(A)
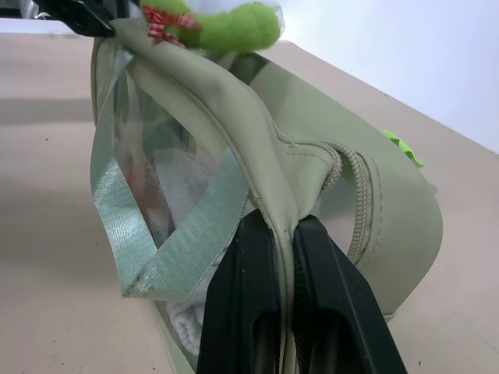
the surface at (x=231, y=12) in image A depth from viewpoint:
17 centimeters
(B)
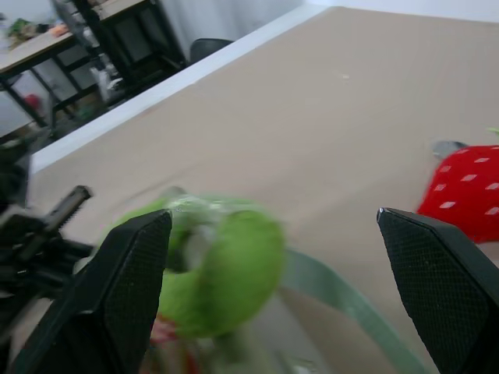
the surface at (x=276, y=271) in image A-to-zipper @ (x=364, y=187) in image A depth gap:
3 centimeters
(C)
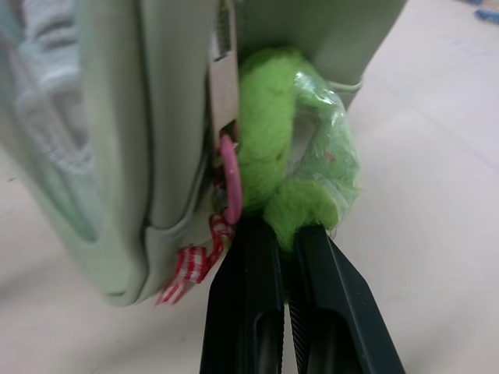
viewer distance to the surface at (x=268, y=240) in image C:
7 centimeters
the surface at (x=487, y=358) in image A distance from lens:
21 centimeters
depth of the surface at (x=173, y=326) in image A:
19 centimeters
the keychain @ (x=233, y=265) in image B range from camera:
11 centimeters
